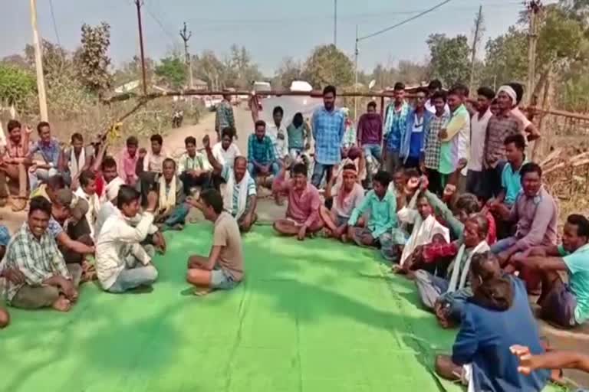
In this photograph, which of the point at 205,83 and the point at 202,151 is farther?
the point at 205,83

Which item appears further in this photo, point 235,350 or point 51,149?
point 51,149

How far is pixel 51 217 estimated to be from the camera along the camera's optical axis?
4617mm

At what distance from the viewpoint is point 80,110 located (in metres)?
15.6

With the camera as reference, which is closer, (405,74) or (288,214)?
(288,214)

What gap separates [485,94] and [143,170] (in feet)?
13.7

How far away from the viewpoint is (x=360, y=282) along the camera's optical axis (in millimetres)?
4965

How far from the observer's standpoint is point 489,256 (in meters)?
3.01

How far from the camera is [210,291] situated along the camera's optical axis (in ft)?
15.2

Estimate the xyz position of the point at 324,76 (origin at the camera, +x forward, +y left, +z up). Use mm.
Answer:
(33812, -1779, 7185)

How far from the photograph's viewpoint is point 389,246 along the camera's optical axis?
5.56 metres

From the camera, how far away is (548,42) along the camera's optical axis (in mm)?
20781

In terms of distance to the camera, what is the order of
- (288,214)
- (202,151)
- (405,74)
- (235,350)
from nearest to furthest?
1. (235,350)
2. (288,214)
3. (202,151)
4. (405,74)

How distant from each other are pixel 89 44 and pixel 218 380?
56.9 feet

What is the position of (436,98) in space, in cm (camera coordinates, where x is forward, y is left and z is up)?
(614, -156, 107)

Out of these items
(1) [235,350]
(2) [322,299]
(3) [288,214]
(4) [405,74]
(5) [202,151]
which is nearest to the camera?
(1) [235,350]

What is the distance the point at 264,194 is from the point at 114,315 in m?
4.01

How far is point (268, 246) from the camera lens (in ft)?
19.3

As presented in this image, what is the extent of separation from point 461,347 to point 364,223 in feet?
10.1

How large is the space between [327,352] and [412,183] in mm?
2279

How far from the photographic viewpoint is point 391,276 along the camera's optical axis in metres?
5.12

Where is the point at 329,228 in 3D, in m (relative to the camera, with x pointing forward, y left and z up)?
(6.15, -0.38, -0.36)

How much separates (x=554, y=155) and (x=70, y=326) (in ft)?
23.0
